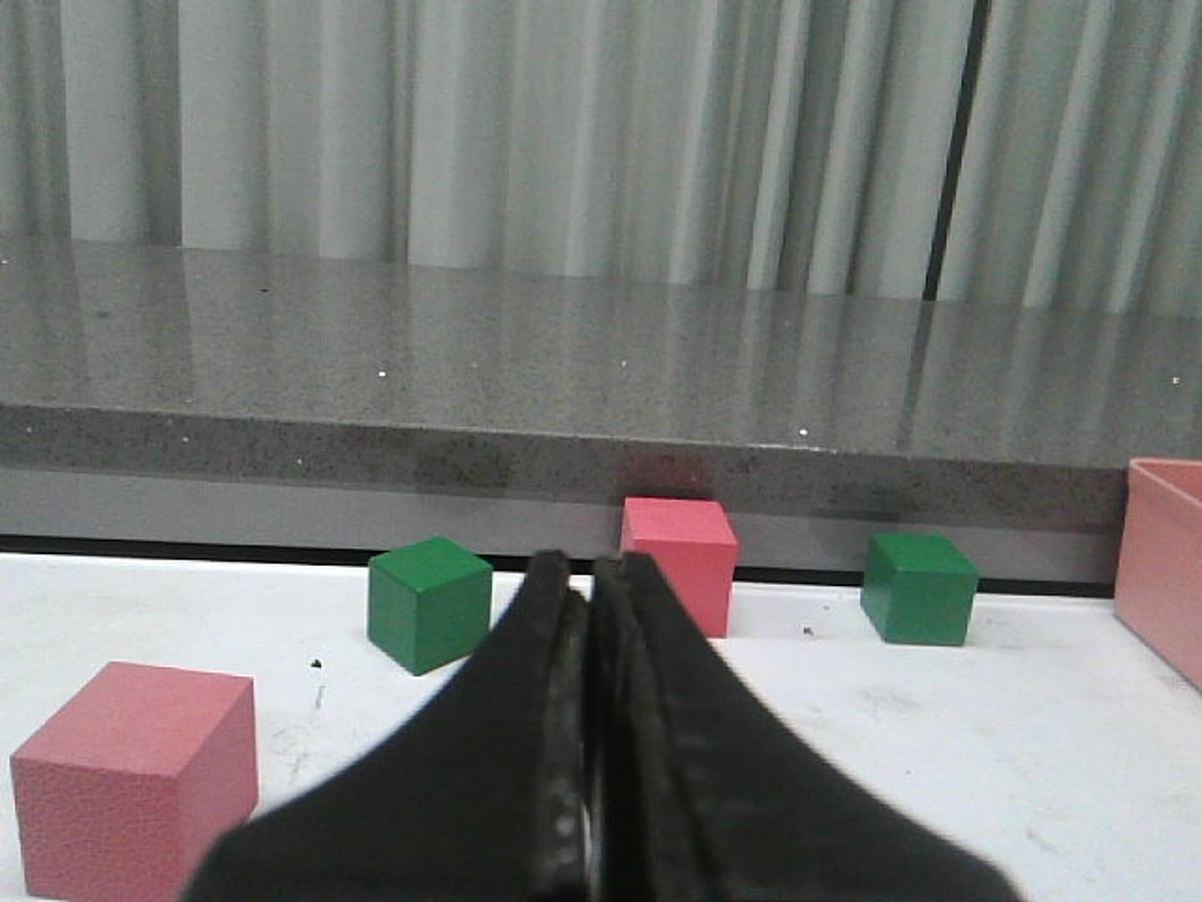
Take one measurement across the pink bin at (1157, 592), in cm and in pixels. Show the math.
Real size: about 11.9 cm
Edge pixels: (1158, 459), (1158, 651)
Size in pixels = 651 - 459 = 192 px
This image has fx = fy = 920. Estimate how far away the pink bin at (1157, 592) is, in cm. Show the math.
Depth = focal length * real size / size in pixels = 920 * 11.9 / 192 = 57.0 cm
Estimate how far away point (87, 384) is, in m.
0.584
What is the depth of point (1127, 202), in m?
1.194
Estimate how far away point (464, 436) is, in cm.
56.2
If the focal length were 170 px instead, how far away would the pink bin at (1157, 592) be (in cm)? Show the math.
Depth = focal length * real size / size in pixels = 170 * 11.9 / 192 = 10.5 cm
